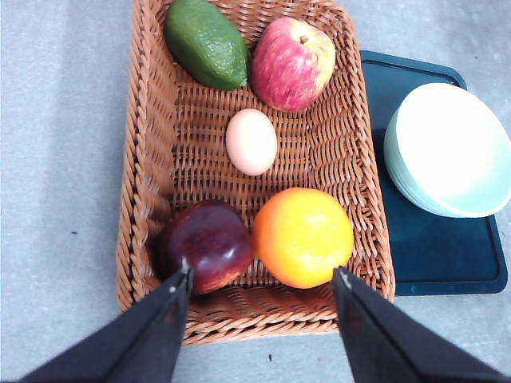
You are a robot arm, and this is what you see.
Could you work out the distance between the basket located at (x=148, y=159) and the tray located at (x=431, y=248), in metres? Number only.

0.293

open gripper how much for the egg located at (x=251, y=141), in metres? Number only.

0.043

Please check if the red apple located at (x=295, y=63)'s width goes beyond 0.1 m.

no

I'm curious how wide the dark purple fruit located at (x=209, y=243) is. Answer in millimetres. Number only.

70

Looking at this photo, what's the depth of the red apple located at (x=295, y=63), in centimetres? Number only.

29.3

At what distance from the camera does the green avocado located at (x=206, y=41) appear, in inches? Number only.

11.5

